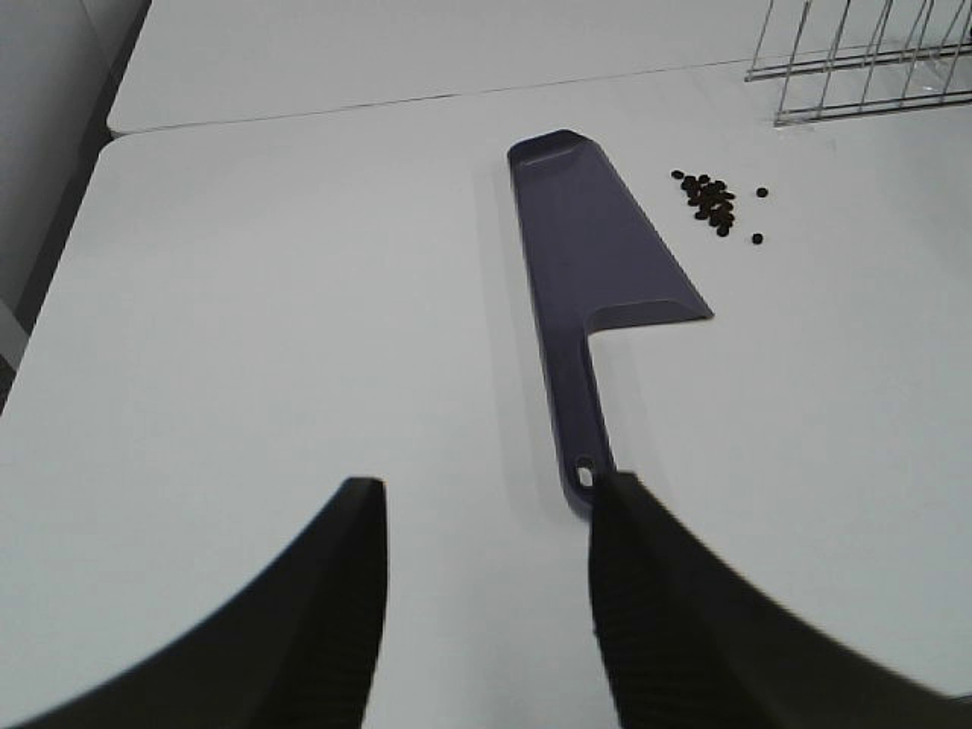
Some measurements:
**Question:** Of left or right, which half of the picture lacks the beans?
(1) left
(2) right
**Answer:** 1

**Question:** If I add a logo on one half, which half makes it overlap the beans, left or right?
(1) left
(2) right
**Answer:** 2

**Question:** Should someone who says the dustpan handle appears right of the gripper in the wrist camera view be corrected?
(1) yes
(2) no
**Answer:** 2

